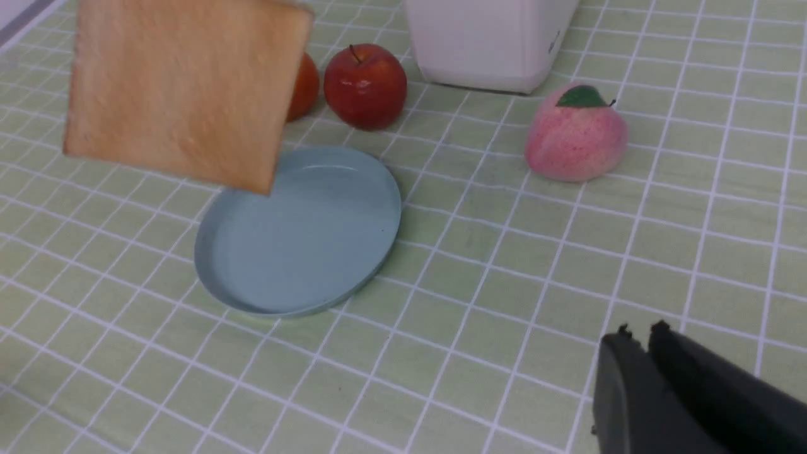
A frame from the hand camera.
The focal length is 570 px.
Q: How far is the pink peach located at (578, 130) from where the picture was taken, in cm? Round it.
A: 43cm or so.
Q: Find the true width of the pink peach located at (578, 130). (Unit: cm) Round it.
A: It's about 7cm across.
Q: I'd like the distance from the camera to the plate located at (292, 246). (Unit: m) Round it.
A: Close to 0.51m.
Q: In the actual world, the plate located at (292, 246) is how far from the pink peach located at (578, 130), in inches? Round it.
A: Around 10in.
